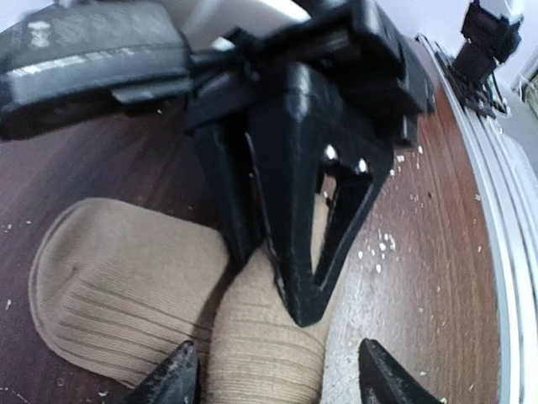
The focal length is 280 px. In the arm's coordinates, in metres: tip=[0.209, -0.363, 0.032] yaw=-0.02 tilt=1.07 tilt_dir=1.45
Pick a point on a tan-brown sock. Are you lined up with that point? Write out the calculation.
Tan-brown sock: at (129, 281)
Where the gripper would land, going straight down: (279, 354)
Gap right in the image ≈ -0.065 m
Gap up in the image ≈ 0.026 m
Image right, in the arm's axes = (cos(yaw), sin(yaw)) = (cos(-0.02), sin(-0.02)) = (1.000, -0.020)
Image up, in the arm's axes = (-sin(yaw), cos(yaw)) = (0.020, 1.000)
Move = gap right × image right + gap up × image up = -0.065 × (1.000, -0.020) + 0.026 × (0.020, 1.000) = (-0.064, 0.027) m
New position = tip + move = (0.209, -0.363) + (-0.064, 0.027) = (0.145, -0.336) m
Length of the move = √((-0.064)² + 0.027²) = 0.069 m
Lined up (within 0.02 m)? 0.069 ≥ 0.02, so no
